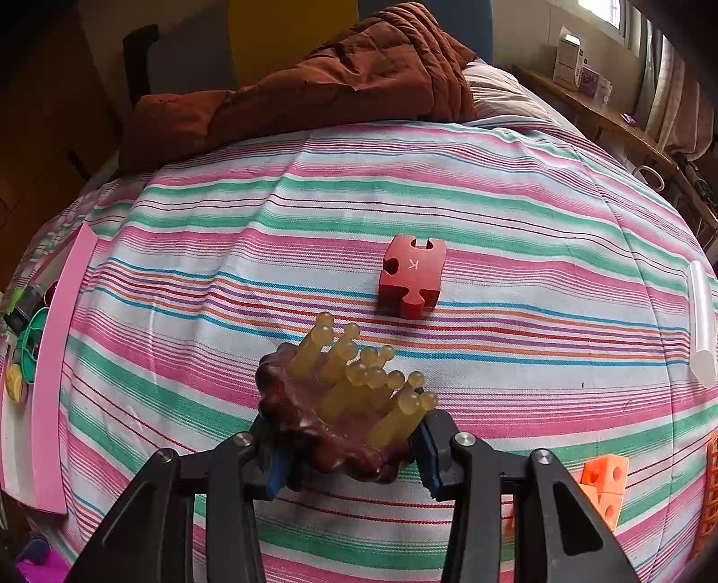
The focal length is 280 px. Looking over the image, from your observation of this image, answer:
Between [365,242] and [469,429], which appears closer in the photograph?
[469,429]

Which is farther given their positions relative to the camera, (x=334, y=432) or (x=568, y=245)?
(x=568, y=245)

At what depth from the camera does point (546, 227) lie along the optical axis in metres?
0.164

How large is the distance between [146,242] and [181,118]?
0.176m

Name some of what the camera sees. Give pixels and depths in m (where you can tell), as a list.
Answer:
- red puzzle block [411,276]: 0.136 m
- wooden shelf [597,112]

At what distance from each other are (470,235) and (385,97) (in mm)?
199

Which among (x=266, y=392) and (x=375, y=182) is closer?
(x=266, y=392)

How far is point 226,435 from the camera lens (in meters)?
0.113

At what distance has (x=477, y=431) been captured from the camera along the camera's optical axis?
10.8 cm

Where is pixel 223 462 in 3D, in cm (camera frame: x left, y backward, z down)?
(3.7, -6.4, 4.3)

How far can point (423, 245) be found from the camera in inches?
6.36

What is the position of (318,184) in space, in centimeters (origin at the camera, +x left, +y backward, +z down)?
(2.7, -20.1, -10.2)

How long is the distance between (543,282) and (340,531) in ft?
0.572

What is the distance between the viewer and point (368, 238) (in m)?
0.168

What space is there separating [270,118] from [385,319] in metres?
0.259

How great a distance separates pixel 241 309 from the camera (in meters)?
0.149

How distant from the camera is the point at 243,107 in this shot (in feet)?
0.736

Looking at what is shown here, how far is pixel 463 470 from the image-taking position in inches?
2.65
